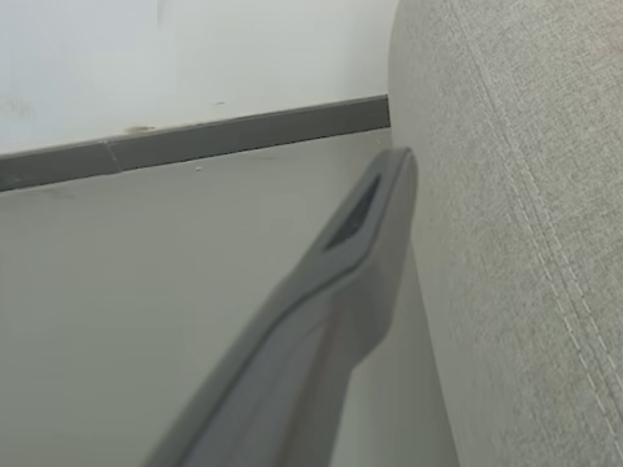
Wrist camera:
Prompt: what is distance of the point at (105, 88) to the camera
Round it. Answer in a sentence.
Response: That's 76 cm.

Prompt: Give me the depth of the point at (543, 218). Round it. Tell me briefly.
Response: Roughly 22 cm from the viewpoint.

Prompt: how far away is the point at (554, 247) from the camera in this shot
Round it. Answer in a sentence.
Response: It's about 21 cm away.

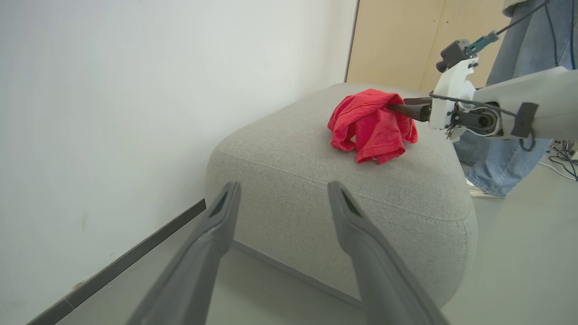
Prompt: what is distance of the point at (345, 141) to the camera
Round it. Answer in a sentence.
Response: That's 43 cm.

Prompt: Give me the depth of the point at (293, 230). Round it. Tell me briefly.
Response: Roughly 44 cm from the viewpoint.

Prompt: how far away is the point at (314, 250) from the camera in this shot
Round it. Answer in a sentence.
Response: It's about 44 cm away.

